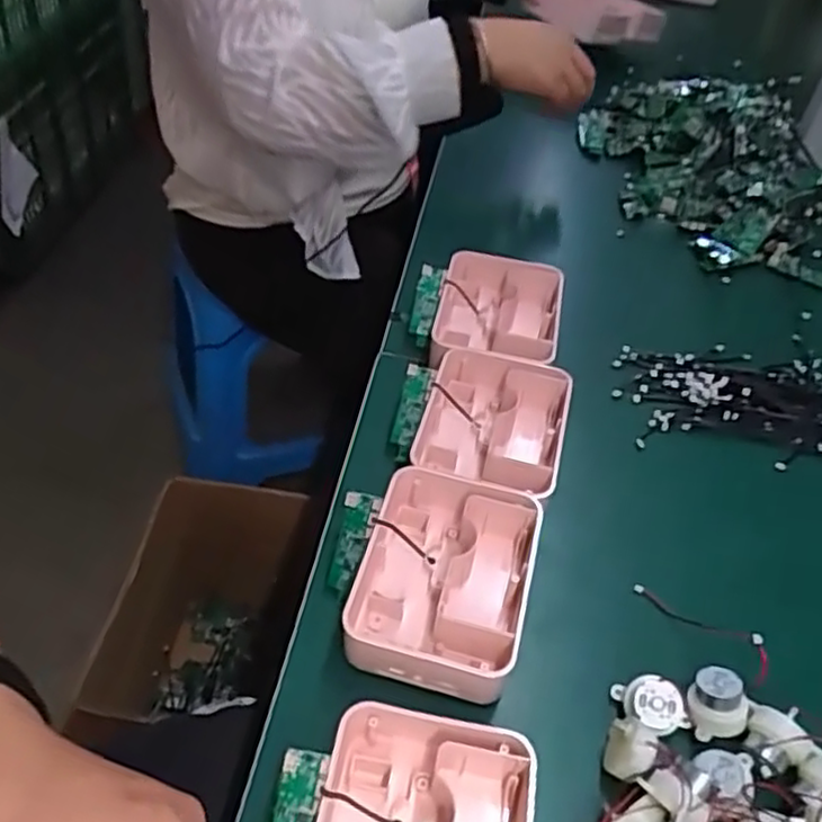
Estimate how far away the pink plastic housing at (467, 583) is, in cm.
46.4
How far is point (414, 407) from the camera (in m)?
0.558
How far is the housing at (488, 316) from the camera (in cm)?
64.6
